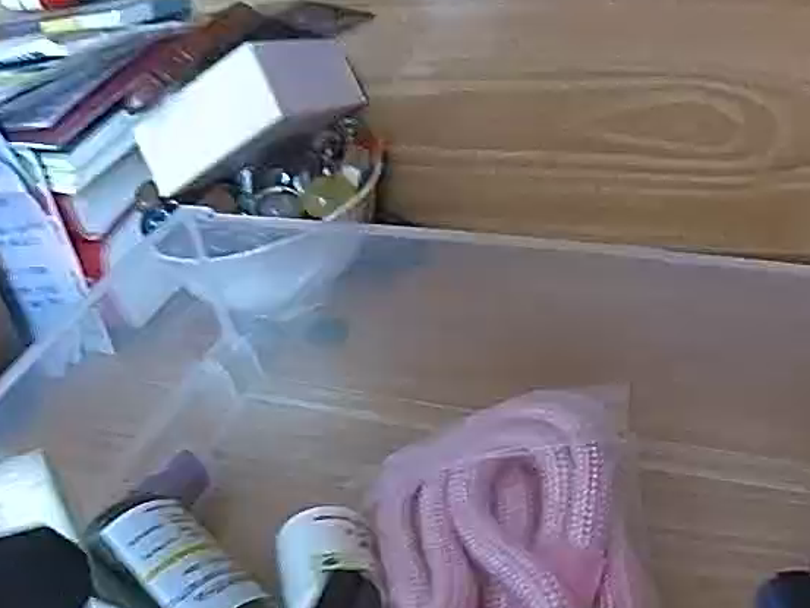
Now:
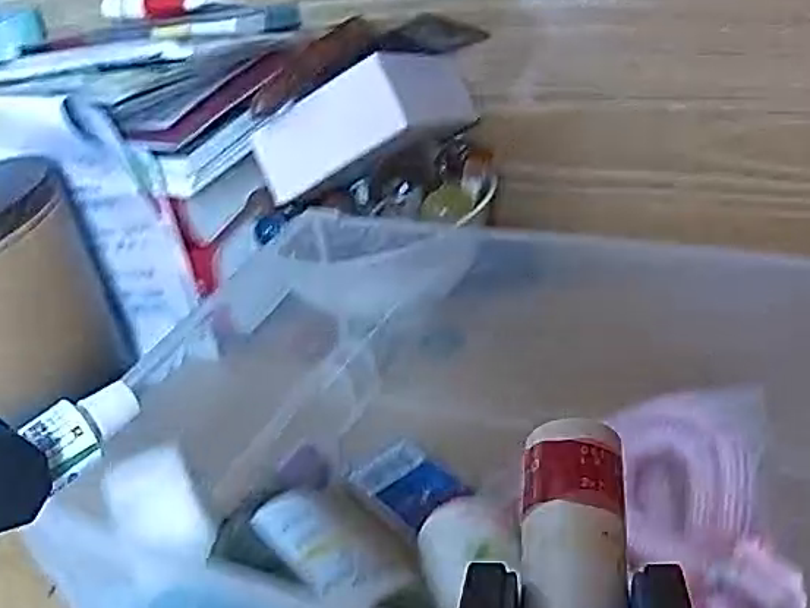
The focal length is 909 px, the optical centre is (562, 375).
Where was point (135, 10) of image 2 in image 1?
[32, 2]
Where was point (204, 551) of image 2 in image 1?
hidden
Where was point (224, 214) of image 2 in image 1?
[112, 209]
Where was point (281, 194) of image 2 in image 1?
[166, 186]
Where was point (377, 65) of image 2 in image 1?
[250, 55]
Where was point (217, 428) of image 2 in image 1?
[93, 432]
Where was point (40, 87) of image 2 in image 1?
out of view
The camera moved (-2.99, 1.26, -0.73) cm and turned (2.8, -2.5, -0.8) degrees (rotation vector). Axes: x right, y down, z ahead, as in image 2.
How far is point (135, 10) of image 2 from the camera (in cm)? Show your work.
Same point in image 1: (32, 2)
Lens distortion: too large to triangulate
Estimated depth: about 40.1 cm
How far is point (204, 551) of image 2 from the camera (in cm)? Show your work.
Same point in image 1: hidden, so can't triangulate
Estimated depth: about 22.8 cm
